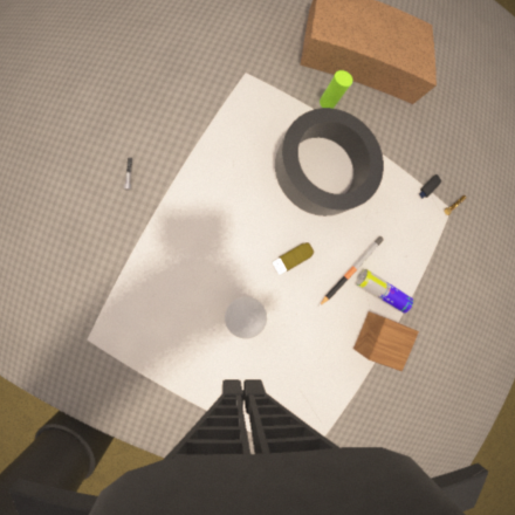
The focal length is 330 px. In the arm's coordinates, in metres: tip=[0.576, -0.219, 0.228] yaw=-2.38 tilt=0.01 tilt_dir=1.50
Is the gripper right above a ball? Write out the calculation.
Ball: at (246, 317)
Spot straight below the gripper: (233, 322)
Offset right in the image ≈ 0.012 m
Offset up in the image ≈ 0.005 m
Image right, in the arm's axes = (cos(yaw), sin(yaw)) = (cos(-2.38), sin(-2.38)) = (-0.724, -0.690)
Image up, in the arm's axes = (-sin(yaw), cos(yaw)) = (0.690, -0.724)
Move = offset right × image right + offset up × image up = 0.012 × (-0.724, -0.690) + 0.005 × (0.690, -0.724) = (-0.005, -0.012) m
Goal = tip + move = (0.576, -0.219) + (-0.005, -0.012) = (0.571, -0.231) m
Distance to move = √((-0.005)² + (-0.012)²) = 0.013 m
Lined up (within 0.02 m)? 0.013 < 0.02, so yes
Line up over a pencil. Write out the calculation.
Pencil: at (352, 269)
Spot straight below the gripper: (233, 322)
Offset right in the image ≈ 0.132 m
Offset up in the image ≈ 0.050 m
Image right, in the arm's axes = (cos(yaw), sin(yaw)) = (cos(-2.38), sin(-2.38)) = (-0.724, -0.690)
Image up, in the arm's axes = (-sin(yaw), cos(yaw)) = (0.690, -0.724)
Move = offset right × image right + offset up × image up = 0.132 × (-0.724, -0.690) + 0.050 × (0.690, -0.724) = (-0.061, -0.127) m
Goal = tip + move = (0.576, -0.219) + (-0.061, -0.127) = (0.515, -0.346) m
Distance to move = √((-0.061)² + (-0.127)²) = 0.141 m
Lined up already (within 0.02 m)? 0.141 ≥ 0.02, so no
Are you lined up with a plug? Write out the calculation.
Plug: at (294, 258)
Spot straight below the gripper: (233, 322)
Offset right in the image ≈ 0.064 m
Offset up in the image ≈ 0.062 m
Image right, in the arm's axes = (cos(yaw), sin(yaw)) = (cos(-2.38), sin(-2.38)) = (-0.724, -0.690)
Image up, in the arm's axes = (-sin(yaw), cos(yaw)) = (0.690, -0.724)
Move = offset right × image right + offset up × image up = 0.064 × (-0.724, -0.690) + 0.062 × (0.690, -0.724) = (-0.004, -0.089) m
Goal = tip + move = (0.576, -0.219) + (-0.004, -0.089) = (0.572, -0.308) m
Distance to move = √((-0.004)² + (-0.089)²) = 0.089 m
Lined up (within 0.02 m)? 0.089 ≥ 0.02, so no
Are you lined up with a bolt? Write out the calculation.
Bolt: at (128, 178)
Spot straight below the gripper: (233, 322)
Offset right in the image ≈ -0.114 m
Offset up in the image ≈ 0.149 m
Image right, in the arm's axes = (cos(yaw), sin(yaw)) = (cos(-2.38), sin(-2.38)) = (-0.724, -0.690)
Image up, in the arm's axes = (-sin(yaw), cos(yaw)) = (0.690, -0.724)
Move = offset right × image right + offset up × image up = -0.114 × (-0.724, -0.690) + 0.149 × (0.690, -0.724) = (0.185, -0.029) m
Goal = tip + move = (0.576, -0.219) + (0.185, -0.029) = (0.761, -0.248) m
Distance to move = √(0.185² + (-0.029)²) = 0.187 m
Lined up (within 0.02 m)? 0.187 ≥ 0.02, so no
